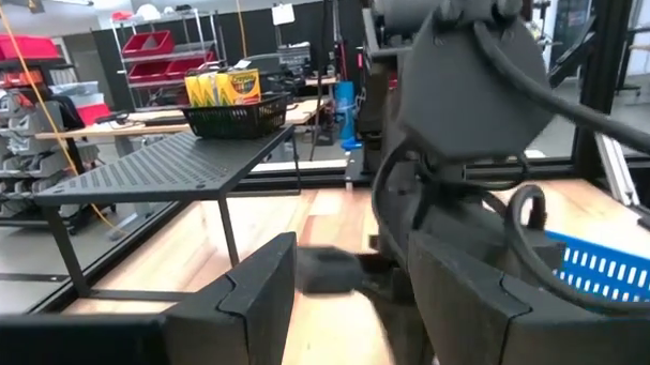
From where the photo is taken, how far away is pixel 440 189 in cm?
20.6

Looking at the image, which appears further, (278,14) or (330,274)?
(278,14)

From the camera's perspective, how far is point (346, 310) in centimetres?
35.3

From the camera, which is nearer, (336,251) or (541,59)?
(541,59)

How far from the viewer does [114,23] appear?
4400mm

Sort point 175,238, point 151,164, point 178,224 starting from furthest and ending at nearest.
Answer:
point 178,224
point 175,238
point 151,164

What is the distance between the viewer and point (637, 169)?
1.928 feet

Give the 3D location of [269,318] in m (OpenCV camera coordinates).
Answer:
(-0.012, 0.029, 0.074)

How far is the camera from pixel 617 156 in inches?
21.22

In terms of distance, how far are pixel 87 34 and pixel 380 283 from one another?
18.507 ft

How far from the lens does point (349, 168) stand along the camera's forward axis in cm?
69.4

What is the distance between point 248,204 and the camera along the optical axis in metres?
0.645

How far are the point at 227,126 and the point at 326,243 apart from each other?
235 mm

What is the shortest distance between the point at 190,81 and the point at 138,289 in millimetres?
311

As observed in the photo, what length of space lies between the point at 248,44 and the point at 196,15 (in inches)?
28.01

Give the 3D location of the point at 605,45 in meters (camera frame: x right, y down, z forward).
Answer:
(0.429, -0.210, 0.532)

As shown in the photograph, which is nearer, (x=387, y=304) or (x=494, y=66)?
(x=494, y=66)

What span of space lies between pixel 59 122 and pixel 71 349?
271.8cm

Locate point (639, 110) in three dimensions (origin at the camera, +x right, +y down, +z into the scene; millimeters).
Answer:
(3607, -822, 3970)

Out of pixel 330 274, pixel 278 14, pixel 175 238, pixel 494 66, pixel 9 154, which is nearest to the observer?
pixel 494 66

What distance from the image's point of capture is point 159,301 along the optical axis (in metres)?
0.397

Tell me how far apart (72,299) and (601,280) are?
57.2 cm

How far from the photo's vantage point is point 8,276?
6.812ft
